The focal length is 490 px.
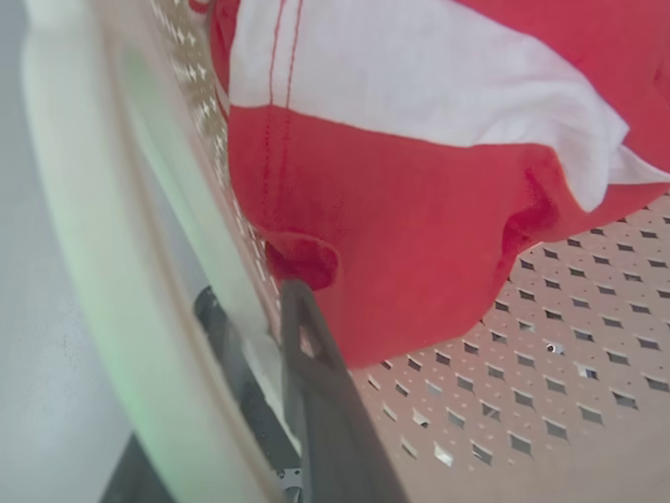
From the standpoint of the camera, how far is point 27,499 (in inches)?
19.43

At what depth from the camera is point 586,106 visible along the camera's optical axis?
0.561ft

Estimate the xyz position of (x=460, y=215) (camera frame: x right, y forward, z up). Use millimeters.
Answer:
(44, 181, 13)

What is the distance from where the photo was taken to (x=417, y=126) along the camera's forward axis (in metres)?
0.17

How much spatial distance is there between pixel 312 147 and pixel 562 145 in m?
0.09

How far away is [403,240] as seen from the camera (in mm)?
179

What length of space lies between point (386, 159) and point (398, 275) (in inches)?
1.63

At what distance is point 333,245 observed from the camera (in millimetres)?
172

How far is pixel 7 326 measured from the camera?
446 millimetres

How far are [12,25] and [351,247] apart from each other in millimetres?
410

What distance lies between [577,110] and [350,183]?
7.8cm

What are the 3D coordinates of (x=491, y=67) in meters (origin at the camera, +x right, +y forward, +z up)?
(0.049, 0.162, 0.058)

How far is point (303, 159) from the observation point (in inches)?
6.31

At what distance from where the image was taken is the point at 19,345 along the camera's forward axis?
45.3 centimetres

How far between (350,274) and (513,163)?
0.07 metres

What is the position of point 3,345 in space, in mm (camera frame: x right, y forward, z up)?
(-337, 450, -96)

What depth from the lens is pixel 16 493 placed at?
0.49 metres
